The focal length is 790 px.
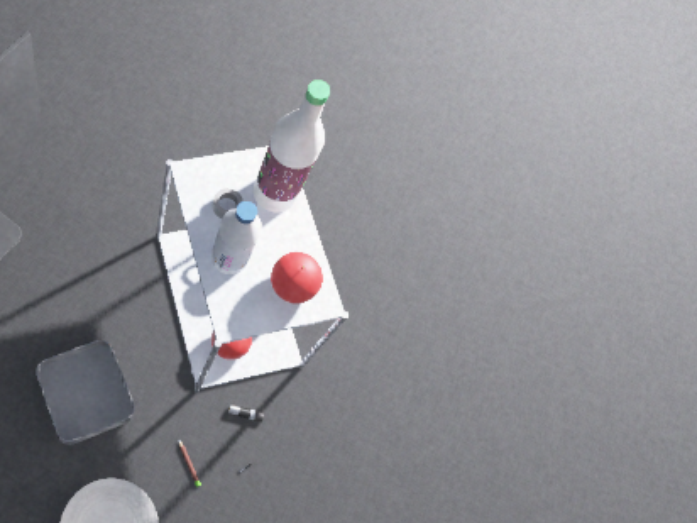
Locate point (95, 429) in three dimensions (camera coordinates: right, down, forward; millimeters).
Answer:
(-455, 305, 1382)

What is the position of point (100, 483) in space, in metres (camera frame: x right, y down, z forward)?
(-0.430, 0.388, 1.336)

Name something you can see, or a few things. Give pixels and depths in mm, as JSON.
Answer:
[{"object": "tray", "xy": [85, 391], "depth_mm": 1401}, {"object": "bottle", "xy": [235, 239], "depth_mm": 1131}]

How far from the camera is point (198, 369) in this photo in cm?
147.1

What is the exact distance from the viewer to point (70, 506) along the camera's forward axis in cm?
130.7

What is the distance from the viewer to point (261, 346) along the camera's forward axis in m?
1.524

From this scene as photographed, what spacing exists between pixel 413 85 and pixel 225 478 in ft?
3.295

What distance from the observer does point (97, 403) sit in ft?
4.591

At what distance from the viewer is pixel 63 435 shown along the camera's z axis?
53.58 inches

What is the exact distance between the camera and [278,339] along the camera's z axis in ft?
5.051

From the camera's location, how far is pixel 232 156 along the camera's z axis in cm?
132.5

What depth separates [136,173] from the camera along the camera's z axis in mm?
1600
